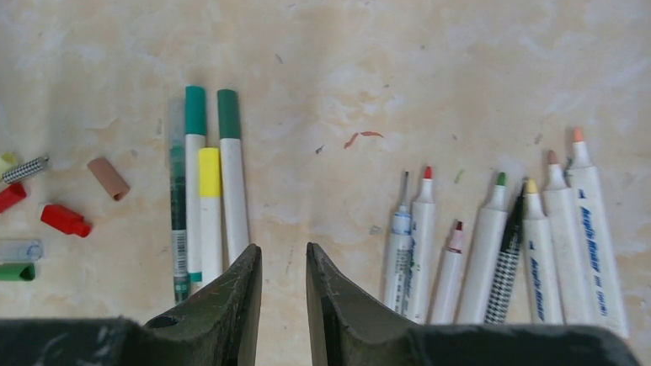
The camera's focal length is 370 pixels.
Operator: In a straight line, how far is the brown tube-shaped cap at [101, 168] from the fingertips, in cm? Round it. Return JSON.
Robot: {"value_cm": 16}
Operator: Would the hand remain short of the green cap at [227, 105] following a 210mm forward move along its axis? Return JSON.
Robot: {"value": false}
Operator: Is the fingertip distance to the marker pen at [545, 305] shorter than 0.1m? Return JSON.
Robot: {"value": false}
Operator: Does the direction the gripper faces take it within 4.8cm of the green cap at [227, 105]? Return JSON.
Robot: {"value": true}
